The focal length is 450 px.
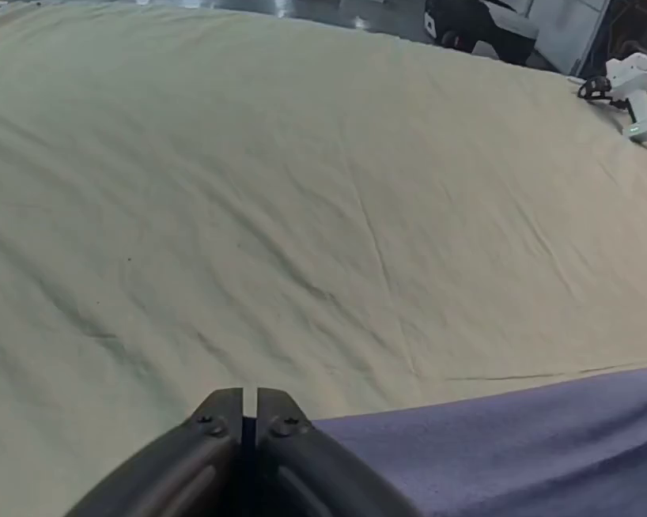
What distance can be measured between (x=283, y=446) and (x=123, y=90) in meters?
0.543

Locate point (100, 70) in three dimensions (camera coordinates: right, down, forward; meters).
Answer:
(-0.305, -0.257, 0.526)

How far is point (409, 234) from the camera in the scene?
1.405 feet

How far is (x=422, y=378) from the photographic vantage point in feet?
1.055

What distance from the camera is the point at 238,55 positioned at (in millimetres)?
642

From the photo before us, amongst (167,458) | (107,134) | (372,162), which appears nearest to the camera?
(167,458)

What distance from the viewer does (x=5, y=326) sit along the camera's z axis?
0.843ft

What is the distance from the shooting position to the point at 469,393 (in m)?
0.321

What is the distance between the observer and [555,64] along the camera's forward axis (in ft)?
8.832

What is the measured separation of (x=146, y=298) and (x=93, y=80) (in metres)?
0.374

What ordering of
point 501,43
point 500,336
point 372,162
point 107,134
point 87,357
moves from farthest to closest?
point 501,43 > point 372,162 > point 107,134 > point 500,336 > point 87,357

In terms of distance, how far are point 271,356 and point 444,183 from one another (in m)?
0.312

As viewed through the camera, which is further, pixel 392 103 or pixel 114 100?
pixel 392 103

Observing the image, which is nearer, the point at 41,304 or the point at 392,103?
the point at 41,304

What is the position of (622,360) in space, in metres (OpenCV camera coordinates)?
(0.296, 0.106, 0.379)

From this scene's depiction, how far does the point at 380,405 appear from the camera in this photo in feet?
0.979

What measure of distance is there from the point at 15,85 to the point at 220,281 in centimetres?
42.0

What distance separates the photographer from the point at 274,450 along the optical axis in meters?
0.085

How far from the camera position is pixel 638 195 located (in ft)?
2.090

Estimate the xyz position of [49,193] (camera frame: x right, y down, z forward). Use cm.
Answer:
(-24.7, -5.5, 35.1)

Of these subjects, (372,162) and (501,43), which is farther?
(501,43)

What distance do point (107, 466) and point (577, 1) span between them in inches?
132.52

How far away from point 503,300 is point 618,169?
1.628ft
